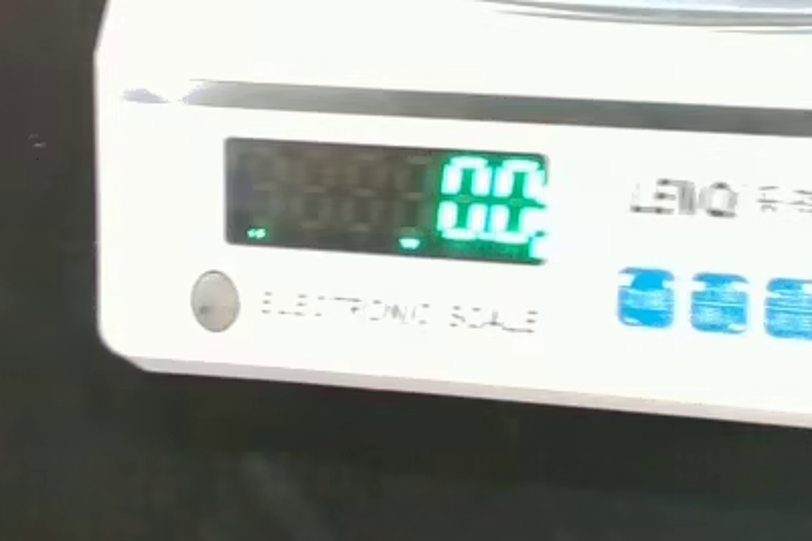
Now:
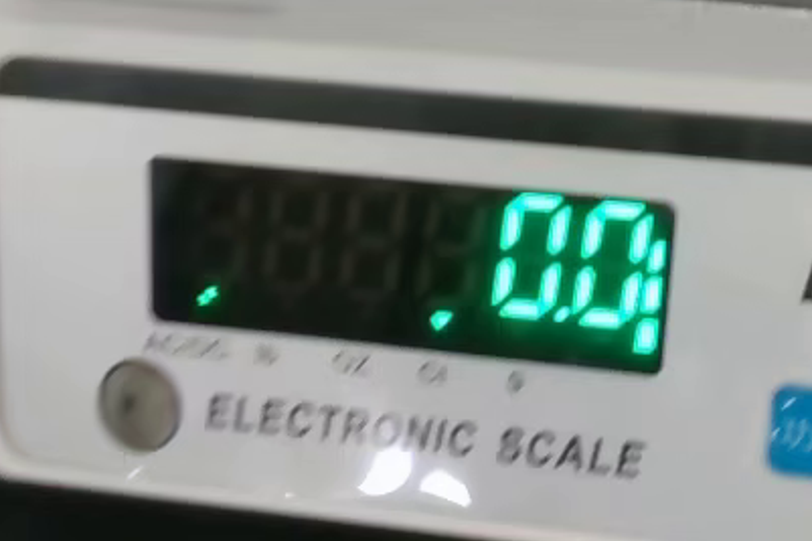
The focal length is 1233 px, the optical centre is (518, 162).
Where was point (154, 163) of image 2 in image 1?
[227, 141]
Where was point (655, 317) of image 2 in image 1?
[542, 232]
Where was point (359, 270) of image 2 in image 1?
[356, 205]
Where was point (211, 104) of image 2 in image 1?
[263, 102]
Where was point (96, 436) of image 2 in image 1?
[188, 321]
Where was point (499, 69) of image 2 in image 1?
[441, 75]
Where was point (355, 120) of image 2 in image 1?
[353, 109]
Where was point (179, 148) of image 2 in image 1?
[242, 132]
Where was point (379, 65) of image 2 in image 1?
[368, 75]
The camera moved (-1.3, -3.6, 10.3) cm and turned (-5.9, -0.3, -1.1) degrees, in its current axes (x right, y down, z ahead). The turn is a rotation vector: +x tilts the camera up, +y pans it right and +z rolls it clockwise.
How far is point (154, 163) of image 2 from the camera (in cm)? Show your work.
In image 1: (227, 141)
Lens distortion: small
Corrected for the turn = (227, 141) rotated by (5.9, 0.3, 1.1) degrees = (233, 8)
Parallax in y = 8 − 163 = -155 px
Pixels from centre = 8 − 162 = -154 px
Depth = (focal length × move down − pixels from centre × move ahead) ÷ parallax = (1233 × (-3.6) − (-154) × 10.3) ÷ (-155) = (-4438.8 − (-1586.2)) ÷ (-155) = -2852.6 ÷ (-155) = 18.4 cm
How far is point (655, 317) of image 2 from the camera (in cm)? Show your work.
In image 1: (542, 232)
Lens distortion: small
Corrected for the turn = (542, 232) rotated by (5.9, 0.3, 1.1) degrees = (548, 105)
Parallax in y = 105 − 317 = -212 px
Pixels from centre = 105 − 162 = -57 px
Depth = (focal length × move down − pixels from centre × move ahead) ÷ parallax = (1233 × (-3.6) − (-57) × 10.3) ÷ (-212) = (-4438.8 − (-587.1)) ÷ (-212) = -3851.7 ÷ (-212) = 18.2 cm
